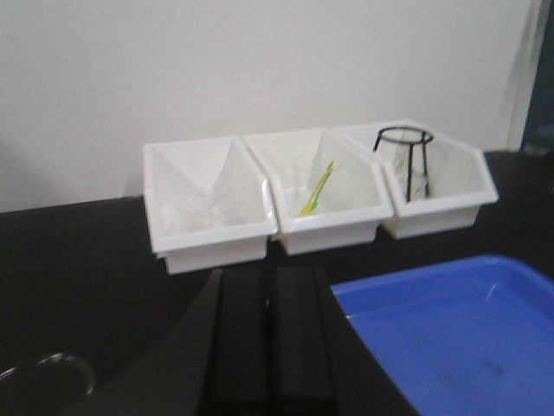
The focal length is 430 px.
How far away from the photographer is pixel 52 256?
607 millimetres

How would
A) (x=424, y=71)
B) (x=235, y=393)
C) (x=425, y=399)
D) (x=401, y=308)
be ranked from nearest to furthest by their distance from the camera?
(x=235, y=393) < (x=425, y=399) < (x=401, y=308) < (x=424, y=71)

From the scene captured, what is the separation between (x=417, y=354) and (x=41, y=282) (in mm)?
461

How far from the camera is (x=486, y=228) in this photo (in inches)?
25.34

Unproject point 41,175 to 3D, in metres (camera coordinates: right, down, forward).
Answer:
(-0.381, -0.025, 0.725)

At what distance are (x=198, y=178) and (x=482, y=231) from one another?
1.480 feet

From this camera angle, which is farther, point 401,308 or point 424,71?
point 424,71

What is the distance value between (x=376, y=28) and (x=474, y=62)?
9.16 inches

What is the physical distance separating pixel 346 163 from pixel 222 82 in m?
0.260

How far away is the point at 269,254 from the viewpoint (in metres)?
0.593

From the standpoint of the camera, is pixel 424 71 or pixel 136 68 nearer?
pixel 136 68

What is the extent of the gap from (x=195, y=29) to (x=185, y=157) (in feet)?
0.676

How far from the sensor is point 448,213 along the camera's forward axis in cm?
61.8

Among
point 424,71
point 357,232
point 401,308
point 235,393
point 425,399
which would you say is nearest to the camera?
point 235,393

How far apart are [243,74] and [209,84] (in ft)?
0.205

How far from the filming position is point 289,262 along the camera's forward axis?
57.5 centimetres

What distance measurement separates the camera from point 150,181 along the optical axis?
0.560 m

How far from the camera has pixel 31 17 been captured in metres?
0.626

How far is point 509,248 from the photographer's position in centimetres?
59.6

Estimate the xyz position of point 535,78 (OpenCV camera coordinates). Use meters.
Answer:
(0.547, -0.229, 0.882)

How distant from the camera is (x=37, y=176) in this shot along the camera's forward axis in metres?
0.724

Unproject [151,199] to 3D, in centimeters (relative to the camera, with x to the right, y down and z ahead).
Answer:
(-14.5, 1.2, 53.0)
